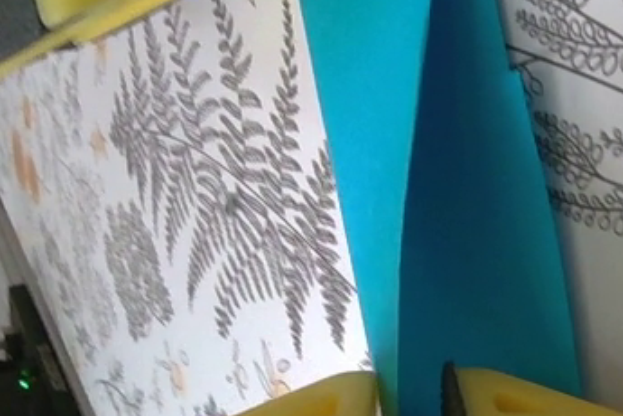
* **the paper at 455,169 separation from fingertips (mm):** 31
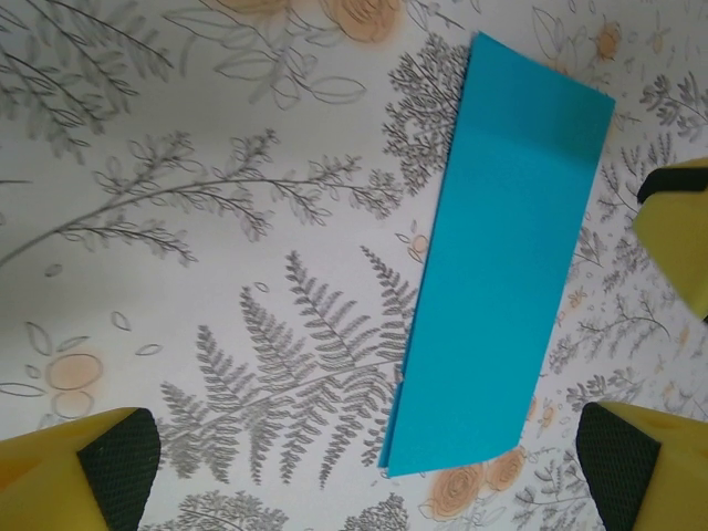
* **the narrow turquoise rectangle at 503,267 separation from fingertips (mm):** 135
